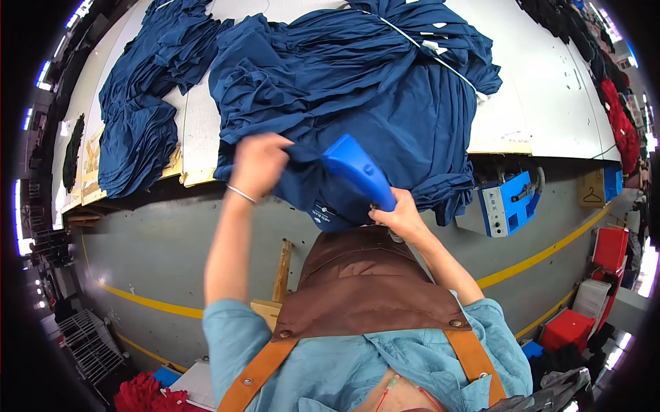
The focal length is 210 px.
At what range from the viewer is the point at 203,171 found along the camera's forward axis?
1.718 ft

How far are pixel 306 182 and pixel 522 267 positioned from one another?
2.120 metres

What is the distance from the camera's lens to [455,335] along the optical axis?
18.3 centimetres

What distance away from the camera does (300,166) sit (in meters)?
0.375

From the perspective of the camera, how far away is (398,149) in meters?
0.442

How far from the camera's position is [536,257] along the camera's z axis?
147.2cm

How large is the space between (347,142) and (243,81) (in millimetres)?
233

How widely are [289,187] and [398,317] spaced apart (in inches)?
11.20

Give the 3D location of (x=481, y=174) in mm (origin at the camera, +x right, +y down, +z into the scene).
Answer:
(792, -143, 1002)

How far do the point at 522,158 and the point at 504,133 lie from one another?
1.633ft

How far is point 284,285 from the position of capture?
0.892m

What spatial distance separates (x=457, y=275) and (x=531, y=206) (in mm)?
950

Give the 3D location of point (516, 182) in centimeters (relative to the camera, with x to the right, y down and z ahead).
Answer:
(88.7, -8.6, 79.8)

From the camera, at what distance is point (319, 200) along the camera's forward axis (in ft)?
1.409

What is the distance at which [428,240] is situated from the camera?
0.345 meters

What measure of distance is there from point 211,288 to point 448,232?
1457 mm

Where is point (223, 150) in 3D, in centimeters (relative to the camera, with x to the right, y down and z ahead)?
(-22.1, -9.2, 34.5)

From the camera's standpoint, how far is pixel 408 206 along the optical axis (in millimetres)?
349
